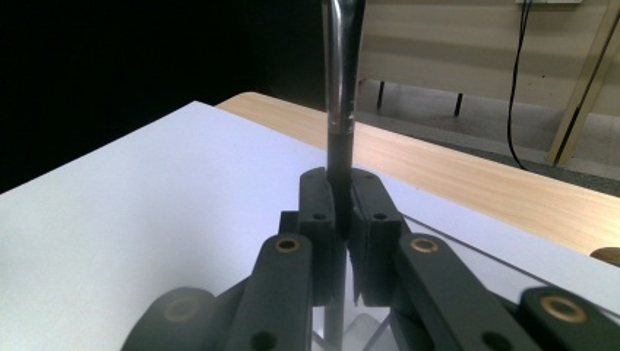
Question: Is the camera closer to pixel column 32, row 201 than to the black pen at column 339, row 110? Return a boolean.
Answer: False

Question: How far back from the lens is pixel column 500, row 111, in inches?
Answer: It's roughly 61.6 in from the lens.

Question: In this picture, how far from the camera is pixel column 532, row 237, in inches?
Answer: 8.9 in or so.

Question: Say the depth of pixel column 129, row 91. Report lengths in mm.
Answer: It's 725 mm away.

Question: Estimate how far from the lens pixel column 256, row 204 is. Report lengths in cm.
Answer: 29.9 cm.

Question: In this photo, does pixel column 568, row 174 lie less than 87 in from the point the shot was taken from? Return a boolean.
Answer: True

